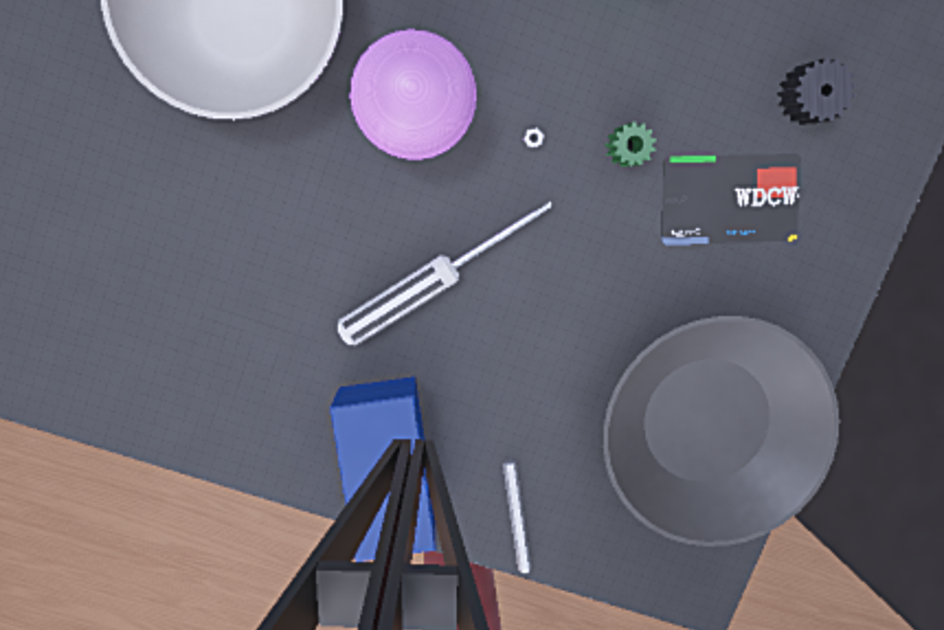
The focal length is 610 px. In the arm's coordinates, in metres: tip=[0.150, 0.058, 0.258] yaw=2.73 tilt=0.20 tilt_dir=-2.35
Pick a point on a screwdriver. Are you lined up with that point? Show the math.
Screwdriver: pixel (416, 290)
Spot straight below the gripper: (429, 257)
Offset right in the image ≈ -0.007 m
Offset up in the image ≈ -0.017 m
Image right, in the arm's axes = (cos(yaw), sin(yaw)) = (cos(2.73), sin(2.73)) = (-0.916, 0.400)
Image up, in the arm's axes = (-sin(yaw), cos(yaw)) = (-0.400, -0.916)
Move = offset right * image right + offset up * image up = -0.007 * (-0.916, 0.400) + (-0.017) * (-0.400, -0.916) = (0.013, 0.013) m
New position = tip + move = (0.150, 0.058) + (0.013, 0.013) = (0.163, 0.071) m
Distance to move = sqrt(0.013^2 + 0.013^2) = 0.018 m
Lined up (within 0.02 m)? 0.018 < 0.02, so yes
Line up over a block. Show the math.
Block: pixel (365, 440)
Spot straight below the gripper: (429, 257)
Offset right in the image ≈ -0.033 m
Offset up in the image ≈ -0.101 m
Image right, in the arm's axes = (cos(yaw), sin(yaw)) = (cos(2.73), sin(2.73)) = (-0.916, 0.400)
Image up, in the arm's axes = (-sin(yaw), cos(yaw)) = (-0.400, -0.916)
Move = offset right * image right + offset up * image up = -0.033 * (-0.916, 0.400) + (-0.101) * (-0.400, -0.916) = (0.071, 0.079) m
New position = tip + move = (0.150, 0.058) + (0.071, 0.079) = (0.221, 0.137) m
Distance to move = sqrt(0.071^2 + 0.079^2) = 0.106 m
Lined up already (within 0.02 m)? 0.106 >= 0.02, so no
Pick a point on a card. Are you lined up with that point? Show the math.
Card: pixel (729, 198)
Spot straight below the gripper: (429, 257)
Offset right in the image ≈ 0.185 m
Offset up in the image ≈ 0.041 m
Image right, in the arm's axes = (cos(yaw), sin(yaw)) = (cos(2.73), sin(2.73)) = (-0.916, 0.400)
Image up, in the arm's axes = (-sin(yaw), cos(yaw)) = (-0.400, -0.916)
Move = offset right * image right + offset up * image up = 0.185 * (-0.916, 0.400) + 0.041 * (-0.400, -0.916) = (-0.186, 0.036) m
New position = tip + move = (0.150, 0.058) + (-0.186, 0.036) = (-0.036, 0.094) m
Distance to move = sqrt((-0.186)^2 + 0.036^2) = 0.189 m
Lined up (within 0.02 m)? 0.189 >= 0.02, so no
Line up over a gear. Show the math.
Gear: pixel (637, 143)
Spot straight below the gripper: (429, 257)
Offset right in the image ≈ 0.123 m
Offset up in the image ≈ 0.071 m
Image right, in the arm's axes = (cos(yaw), sin(yaw)) = (cos(2.73), sin(2.73)) = (-0.916, 0.400)
Image up, in the arm's axes = (-sin(yaw), cos(yaw)) = (-0.400, -0.916)
Move = offset right * image right + offset up * image up = 0.123 * (-0.916, 0.400) + 0.071 * (-0.400, -0.916) = (-0.141, -0.016) m
New position = tip + move = (0.150, 0.058) + (-0.141, -0.016) = (0.009, 0.042) m
Distance to move = sqrt((-0.141)^2 + (-0.016)^2) = 0.142 m
Lined up already (within 0.02 m)? 0.142 >= 0.02, so no
